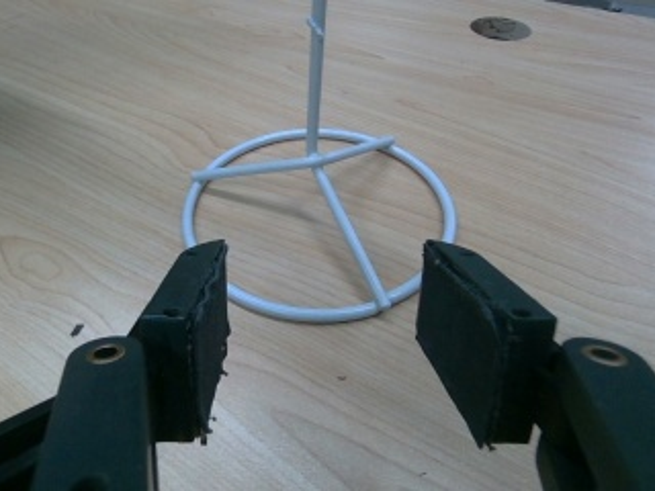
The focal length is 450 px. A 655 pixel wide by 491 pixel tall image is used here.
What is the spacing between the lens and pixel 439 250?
0.101m

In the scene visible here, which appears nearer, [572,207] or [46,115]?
[572,207]

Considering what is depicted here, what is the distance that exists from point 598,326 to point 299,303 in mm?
120

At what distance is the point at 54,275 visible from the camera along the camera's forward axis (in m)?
0.191

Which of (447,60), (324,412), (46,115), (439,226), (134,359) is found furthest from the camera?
(447,60)

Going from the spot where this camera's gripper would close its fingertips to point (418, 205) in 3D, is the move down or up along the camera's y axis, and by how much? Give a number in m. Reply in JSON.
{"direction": "up", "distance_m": 0.029}

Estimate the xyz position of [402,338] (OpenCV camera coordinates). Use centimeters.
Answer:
(2.9, 3.7, 17.9)

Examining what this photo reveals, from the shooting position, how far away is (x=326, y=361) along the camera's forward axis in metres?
0.170

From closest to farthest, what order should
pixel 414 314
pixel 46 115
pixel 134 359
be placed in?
1. pixel 134 359
2. pixel 414 314
3. pixel 46 115

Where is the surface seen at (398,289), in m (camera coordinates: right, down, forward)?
(0.029, 0.018, 0.189)

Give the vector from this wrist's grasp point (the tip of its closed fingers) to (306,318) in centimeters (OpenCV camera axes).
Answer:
(-0.7, 2.1, 6.7)

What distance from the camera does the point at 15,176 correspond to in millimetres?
236

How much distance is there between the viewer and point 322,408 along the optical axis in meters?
0.158

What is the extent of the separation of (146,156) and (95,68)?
13.1 cm

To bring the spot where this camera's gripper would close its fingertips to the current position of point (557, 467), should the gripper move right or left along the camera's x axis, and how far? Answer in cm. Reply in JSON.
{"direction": "right", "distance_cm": 3.6}

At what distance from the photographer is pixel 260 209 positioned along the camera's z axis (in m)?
0.225

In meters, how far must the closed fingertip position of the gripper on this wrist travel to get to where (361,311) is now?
0.073

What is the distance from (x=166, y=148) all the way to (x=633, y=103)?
0.300 m

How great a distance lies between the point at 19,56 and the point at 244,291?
31.4 centimetres

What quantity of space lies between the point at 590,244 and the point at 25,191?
289 mm

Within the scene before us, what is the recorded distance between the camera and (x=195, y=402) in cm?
7.3

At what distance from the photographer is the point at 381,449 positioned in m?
0.150

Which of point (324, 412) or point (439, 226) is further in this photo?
point (439, 226)

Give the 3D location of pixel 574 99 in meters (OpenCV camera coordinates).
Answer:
(0.162, -0.097, 0.310)

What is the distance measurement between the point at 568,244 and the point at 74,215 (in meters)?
0.242

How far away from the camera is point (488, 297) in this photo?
81mm
